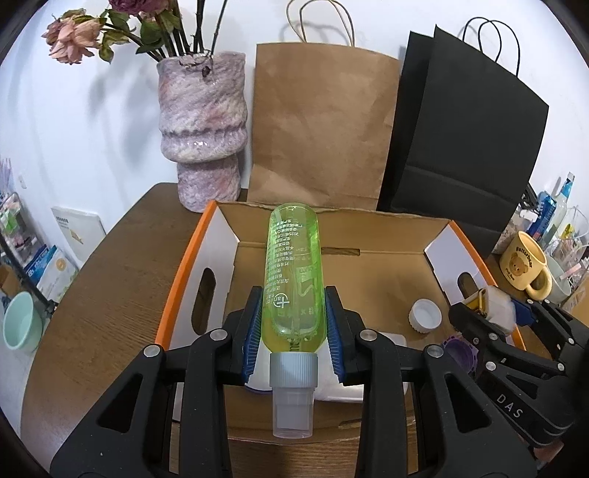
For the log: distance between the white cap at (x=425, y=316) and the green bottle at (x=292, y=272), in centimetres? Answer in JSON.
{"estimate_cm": 19.1}
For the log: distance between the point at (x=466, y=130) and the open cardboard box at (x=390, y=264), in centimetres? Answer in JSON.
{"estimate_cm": 21.3}
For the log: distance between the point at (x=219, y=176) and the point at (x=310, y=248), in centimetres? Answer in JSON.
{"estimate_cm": 24.1}
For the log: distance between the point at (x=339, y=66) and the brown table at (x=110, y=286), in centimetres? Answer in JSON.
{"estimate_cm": 40.1}
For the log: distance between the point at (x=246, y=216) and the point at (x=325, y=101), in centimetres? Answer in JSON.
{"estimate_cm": 18.0}
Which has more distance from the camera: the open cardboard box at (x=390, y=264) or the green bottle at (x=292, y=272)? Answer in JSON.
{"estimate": "open cardboard box"}
